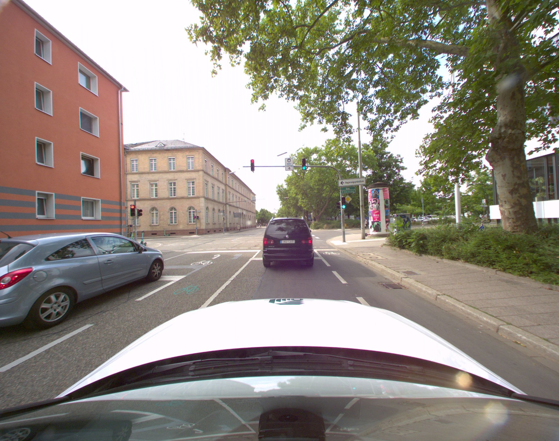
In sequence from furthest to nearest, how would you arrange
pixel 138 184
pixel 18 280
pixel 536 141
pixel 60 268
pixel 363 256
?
pixel 138 184 → pixel 363 256 → pixel 536 141 → pixel 60 268 → pixel 18 280

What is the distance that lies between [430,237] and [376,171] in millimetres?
30806

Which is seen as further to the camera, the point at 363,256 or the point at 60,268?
the point at 363,256

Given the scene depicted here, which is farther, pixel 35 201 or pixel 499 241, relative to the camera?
pixel 35 201

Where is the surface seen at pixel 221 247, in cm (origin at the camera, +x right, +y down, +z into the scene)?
(-392, 179, 1321)

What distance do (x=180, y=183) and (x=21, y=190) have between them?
23.7m

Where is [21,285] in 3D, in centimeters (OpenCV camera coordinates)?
(-365, 91, 291)

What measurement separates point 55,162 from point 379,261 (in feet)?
55.5

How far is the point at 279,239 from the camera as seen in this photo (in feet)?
21.6

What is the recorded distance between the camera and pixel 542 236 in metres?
4.43

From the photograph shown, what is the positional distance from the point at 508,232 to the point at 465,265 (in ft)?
4.01

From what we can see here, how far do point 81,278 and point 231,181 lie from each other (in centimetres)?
4791

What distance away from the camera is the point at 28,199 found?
10.2 m

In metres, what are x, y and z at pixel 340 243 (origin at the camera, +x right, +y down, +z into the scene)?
(3.80, 1.59, 13.98)

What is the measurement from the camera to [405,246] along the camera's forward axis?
29.2 ft

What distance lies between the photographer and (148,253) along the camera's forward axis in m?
5.57

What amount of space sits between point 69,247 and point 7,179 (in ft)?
34.0

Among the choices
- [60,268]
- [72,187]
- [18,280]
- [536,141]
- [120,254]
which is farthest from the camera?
[72,187]

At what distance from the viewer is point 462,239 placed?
6.98 m

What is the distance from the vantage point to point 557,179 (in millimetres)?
16877

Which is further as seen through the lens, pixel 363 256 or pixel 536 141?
pixel 363 256

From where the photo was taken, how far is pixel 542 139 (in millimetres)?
5387

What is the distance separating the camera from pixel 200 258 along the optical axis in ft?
31.4
